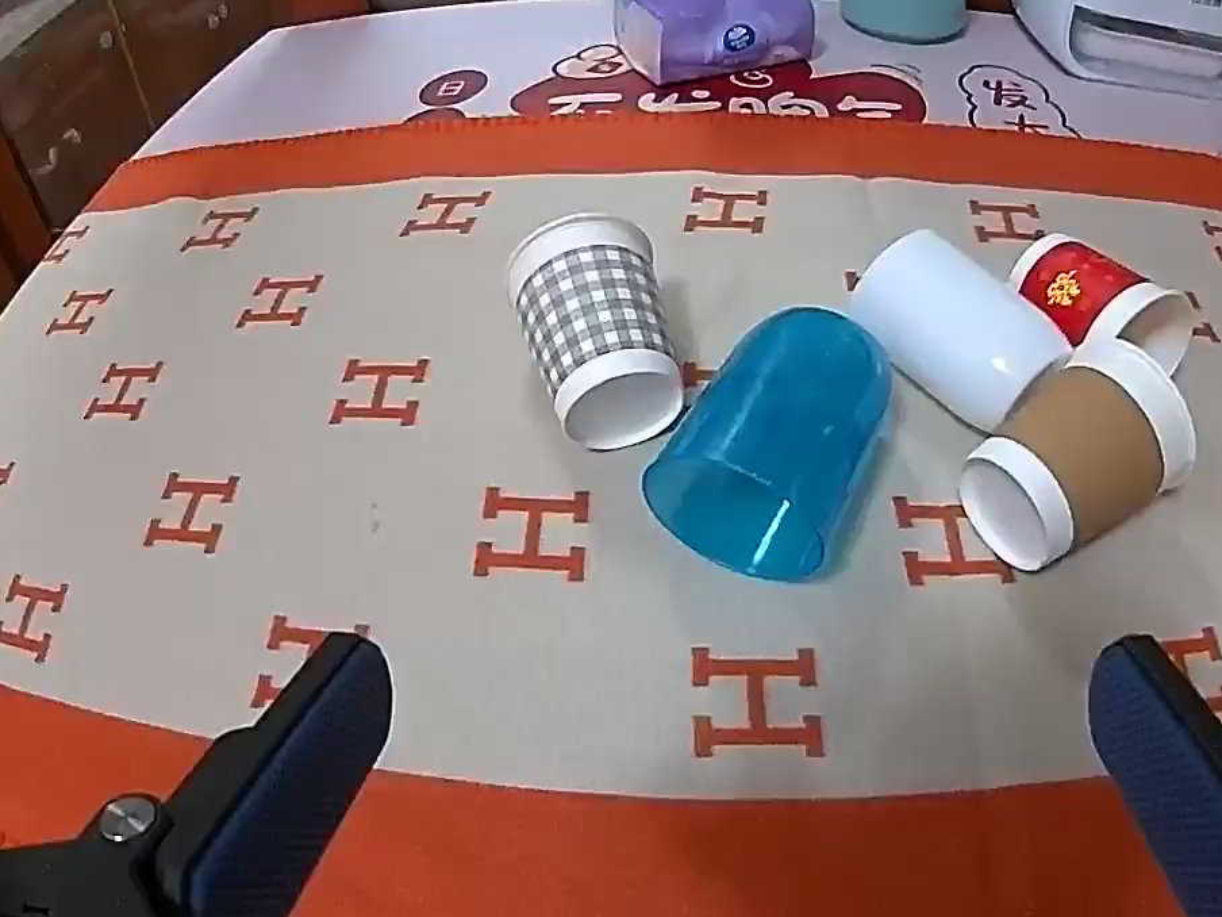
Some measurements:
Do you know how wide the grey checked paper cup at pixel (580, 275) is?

The grey checked paper cup at pixel (580, 275): about 5.8 cm.

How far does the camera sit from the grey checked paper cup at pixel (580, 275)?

The depth is 34.4 cm.

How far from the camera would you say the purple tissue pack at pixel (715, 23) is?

Its depth is about 57.8 cm.

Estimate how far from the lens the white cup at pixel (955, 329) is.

Approximately 35.3 cm.

